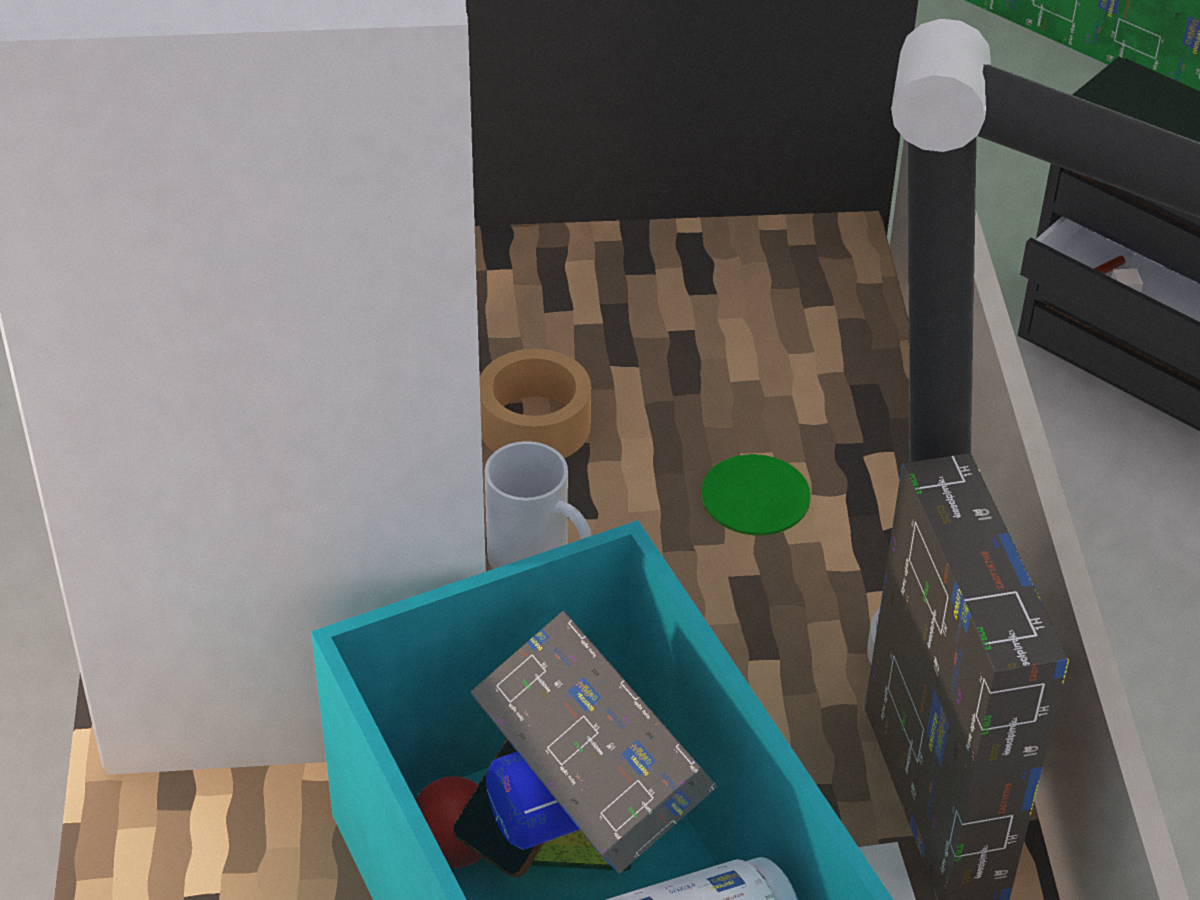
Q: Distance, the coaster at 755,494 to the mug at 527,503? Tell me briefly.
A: approx 0.24 meters
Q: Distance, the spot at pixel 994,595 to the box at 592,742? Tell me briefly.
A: approx 0.30 meters
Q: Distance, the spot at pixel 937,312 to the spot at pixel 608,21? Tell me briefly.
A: approx 0.65 meters
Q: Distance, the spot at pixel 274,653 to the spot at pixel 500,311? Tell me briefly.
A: approx 0.59 meters
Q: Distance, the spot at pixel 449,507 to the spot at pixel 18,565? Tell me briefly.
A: approx 1.68 meters
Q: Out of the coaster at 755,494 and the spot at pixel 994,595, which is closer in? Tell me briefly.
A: It's the spot at pixel 994,595.
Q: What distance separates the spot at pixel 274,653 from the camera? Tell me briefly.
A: It's roughly 1.70 meters from the lens.
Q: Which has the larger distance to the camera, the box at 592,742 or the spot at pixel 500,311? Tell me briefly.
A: That would be the spot at pixel 500,311.
